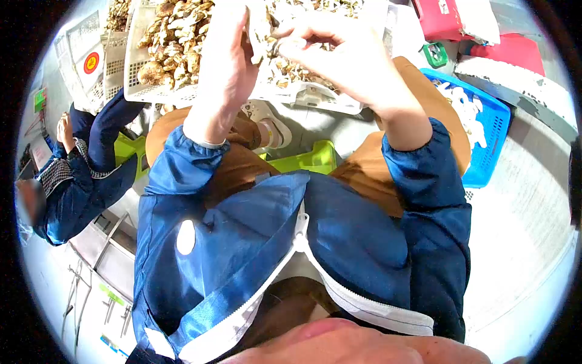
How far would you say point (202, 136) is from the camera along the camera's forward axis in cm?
20.8

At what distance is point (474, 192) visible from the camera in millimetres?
639

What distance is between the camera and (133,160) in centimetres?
71.6

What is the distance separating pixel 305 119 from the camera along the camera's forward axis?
0.737 meters

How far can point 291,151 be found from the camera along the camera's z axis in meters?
0.840

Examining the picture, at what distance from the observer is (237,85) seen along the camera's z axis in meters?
0.181

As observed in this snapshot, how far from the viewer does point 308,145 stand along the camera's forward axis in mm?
804

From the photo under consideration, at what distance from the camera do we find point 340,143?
800 millimetres

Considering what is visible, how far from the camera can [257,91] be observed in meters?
0.410

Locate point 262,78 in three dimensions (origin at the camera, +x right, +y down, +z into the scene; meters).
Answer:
(-0.099, -0.261, 0.407)
